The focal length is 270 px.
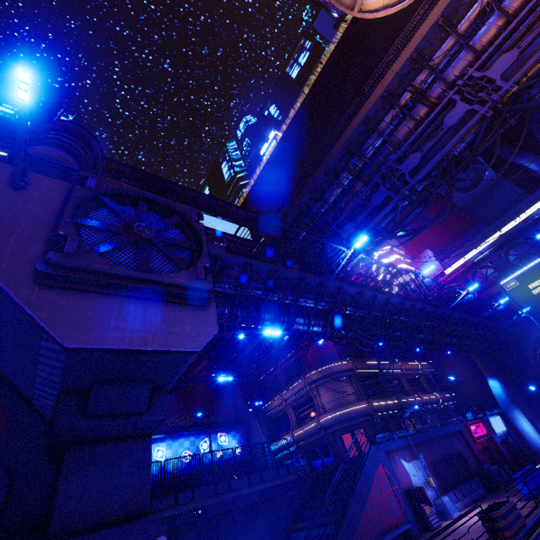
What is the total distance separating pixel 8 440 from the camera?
8070mm

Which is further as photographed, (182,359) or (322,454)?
(322,454)

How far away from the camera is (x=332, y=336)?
17156mm

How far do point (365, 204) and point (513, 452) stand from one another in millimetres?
33039

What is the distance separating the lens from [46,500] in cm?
771

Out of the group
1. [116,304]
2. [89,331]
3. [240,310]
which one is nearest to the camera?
[89,331]

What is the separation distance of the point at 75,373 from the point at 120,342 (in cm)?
165

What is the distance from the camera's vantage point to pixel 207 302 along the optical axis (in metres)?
8.67

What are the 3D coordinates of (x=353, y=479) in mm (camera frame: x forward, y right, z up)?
(15938, 4956, -12376)

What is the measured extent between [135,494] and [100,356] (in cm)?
392

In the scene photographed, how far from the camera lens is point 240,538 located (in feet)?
53.5

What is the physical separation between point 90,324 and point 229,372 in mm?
22781

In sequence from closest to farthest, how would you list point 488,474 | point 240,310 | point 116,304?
point 116,304, point 240,310, point 488,474

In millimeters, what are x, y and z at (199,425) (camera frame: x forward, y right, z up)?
(25984, -6780, -14982)

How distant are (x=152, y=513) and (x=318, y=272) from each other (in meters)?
16.3

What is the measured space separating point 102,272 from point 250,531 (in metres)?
19.3

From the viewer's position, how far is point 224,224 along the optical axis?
48781mm

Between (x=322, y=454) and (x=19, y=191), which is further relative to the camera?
(x=322, y=454)

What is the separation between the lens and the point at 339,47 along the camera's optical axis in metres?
62.7

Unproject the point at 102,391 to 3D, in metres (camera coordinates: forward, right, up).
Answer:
(7.76, -4.81, -3.50)

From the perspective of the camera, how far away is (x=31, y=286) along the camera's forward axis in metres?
6.47

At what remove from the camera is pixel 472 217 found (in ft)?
172

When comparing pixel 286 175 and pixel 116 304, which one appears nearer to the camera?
pixel 116 304
